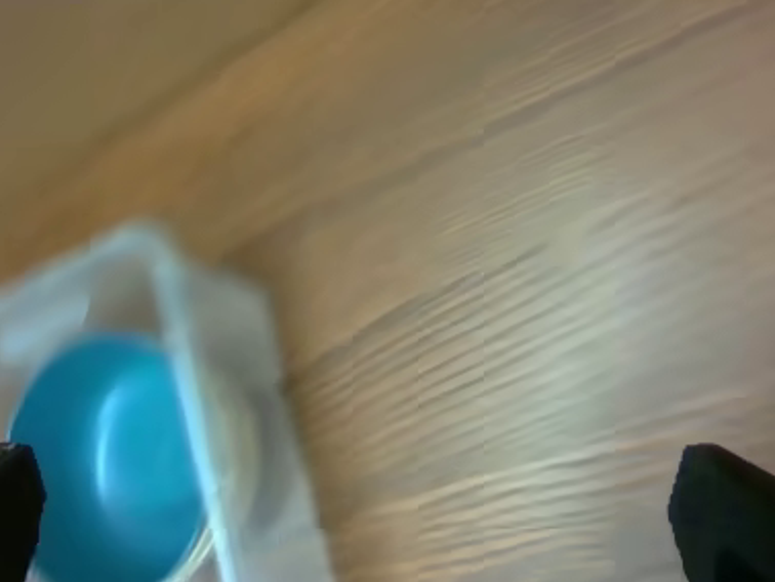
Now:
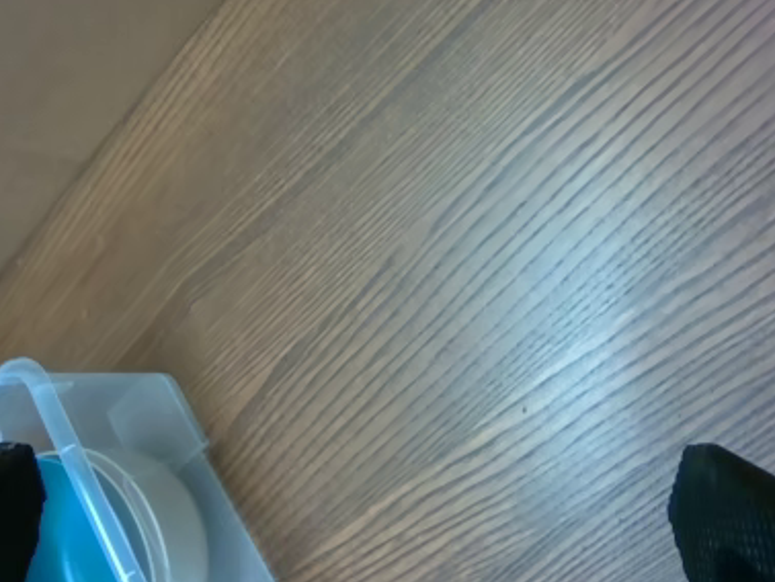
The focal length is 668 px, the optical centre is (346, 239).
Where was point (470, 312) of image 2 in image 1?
[613, 322]
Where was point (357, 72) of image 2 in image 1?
[558, 47]
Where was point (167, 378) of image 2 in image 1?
[260, 296]
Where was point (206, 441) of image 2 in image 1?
[281, 370]
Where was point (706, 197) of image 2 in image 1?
out of view
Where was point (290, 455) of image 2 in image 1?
[370, 410]
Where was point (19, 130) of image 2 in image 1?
[187, 2]
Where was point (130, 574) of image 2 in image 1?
[210, 480]
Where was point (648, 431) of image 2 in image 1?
out of view
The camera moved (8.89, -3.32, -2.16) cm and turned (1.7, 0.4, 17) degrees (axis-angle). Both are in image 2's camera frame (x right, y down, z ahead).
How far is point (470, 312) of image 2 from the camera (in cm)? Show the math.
Match in image 1: (613, 322)
Lens distortion: small
Without the rotation = (613, 322) rotated by (-1.7, -0.4, -17) degrees = (624, 261)
Disparity in x = 624 - 470 = 154 px
Pixels from centre = 624 - 346 = 278 px
Depth = (focal length × move right - pixels from centre × move ahead) / disparity = (668 × 8.89 - 278 × (-2.16)) / 154 = (5938.52 - (-600.48)) / 154 = 6539 / 154 = 42.5 cm
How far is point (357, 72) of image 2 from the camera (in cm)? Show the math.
Match in image 1: (558, 47)
Lens distortion: small
Without the rotation = (558, 47) rotated by (-1.7, -0.4, -17) degrees = (489, 16)
Disparity in x = 489 - 357 = 132 px
Pixels from centre = 489 - 346 = 143 px
Depth = (focal length × move right - pixels from centre × move ahead) / disparity = (668 × 8.89 - 143 × (-2.16)) / 132 = (5938.52 - (-308.88)) / 132 = 6247.4 / 132 = 47.3 cm
